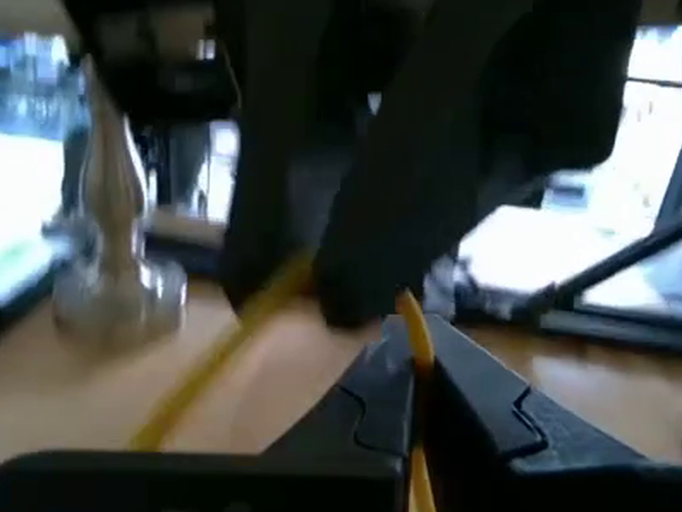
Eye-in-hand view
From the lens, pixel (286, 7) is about 0.098 m away.
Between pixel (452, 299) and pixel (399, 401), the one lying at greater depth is pixel (452, 299).
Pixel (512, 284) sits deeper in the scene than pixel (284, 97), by 0.582 m.
